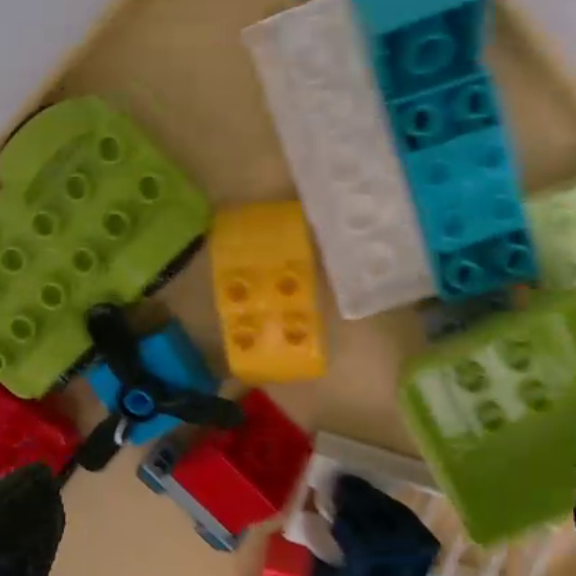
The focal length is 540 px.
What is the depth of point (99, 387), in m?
0.185
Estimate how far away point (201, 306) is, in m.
0.201
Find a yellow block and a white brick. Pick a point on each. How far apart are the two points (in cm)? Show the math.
Yellow block: pixel (266, 291), depth ≈ 17.6 cm
White brick: pixel (342, 151), depth ≈ 17.2 cm
Gap across the image ≈ 5.1 cm
Depth gap = 17.6 − 17.2 = 0.4 cm
Total distance = √(gap across the image² + depth gap²) = √(5.1² + 0.4²) = 5.1 cm
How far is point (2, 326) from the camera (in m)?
0.179
